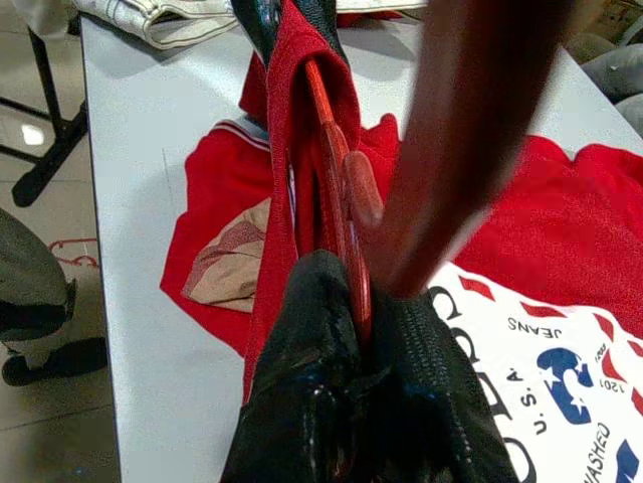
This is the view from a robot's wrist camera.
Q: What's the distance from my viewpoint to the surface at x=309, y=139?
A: approximately 129mm
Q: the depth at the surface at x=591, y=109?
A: approximately 574mm
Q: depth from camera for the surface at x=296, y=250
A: approximately 136mm
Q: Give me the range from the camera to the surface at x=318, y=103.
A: approximately 115mm
